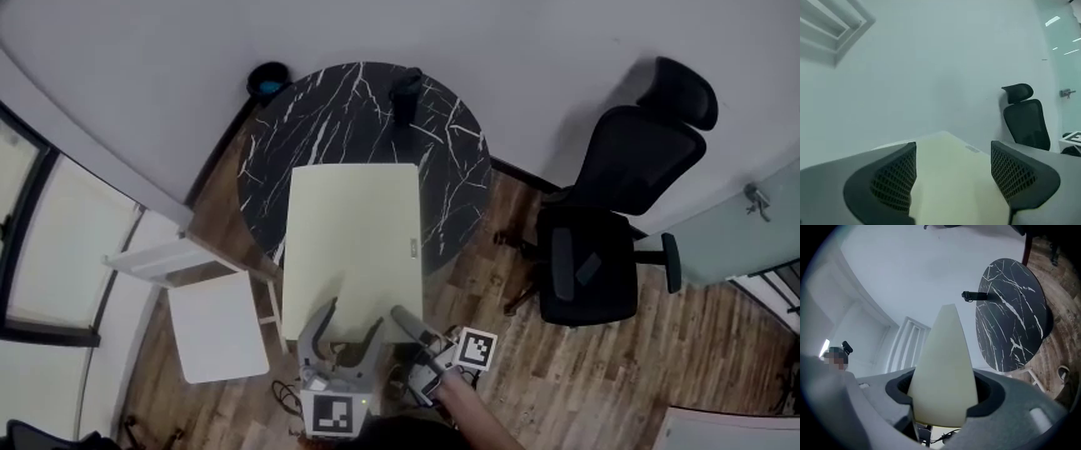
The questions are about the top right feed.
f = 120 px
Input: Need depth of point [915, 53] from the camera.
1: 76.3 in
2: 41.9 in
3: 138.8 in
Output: 2
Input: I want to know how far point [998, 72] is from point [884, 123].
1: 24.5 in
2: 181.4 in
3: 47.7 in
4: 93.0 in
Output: 3
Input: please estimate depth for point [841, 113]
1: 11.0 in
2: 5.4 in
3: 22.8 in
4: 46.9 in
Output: 4
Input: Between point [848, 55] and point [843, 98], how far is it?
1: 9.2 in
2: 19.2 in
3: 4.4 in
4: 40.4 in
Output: 2
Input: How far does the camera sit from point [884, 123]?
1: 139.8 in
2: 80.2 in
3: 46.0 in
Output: 3
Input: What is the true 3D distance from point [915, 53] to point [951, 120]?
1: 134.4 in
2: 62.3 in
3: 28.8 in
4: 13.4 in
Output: 3
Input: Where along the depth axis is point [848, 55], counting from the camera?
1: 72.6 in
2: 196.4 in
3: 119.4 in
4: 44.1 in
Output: 4
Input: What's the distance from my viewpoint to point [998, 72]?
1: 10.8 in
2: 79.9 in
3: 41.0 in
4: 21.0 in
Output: 3
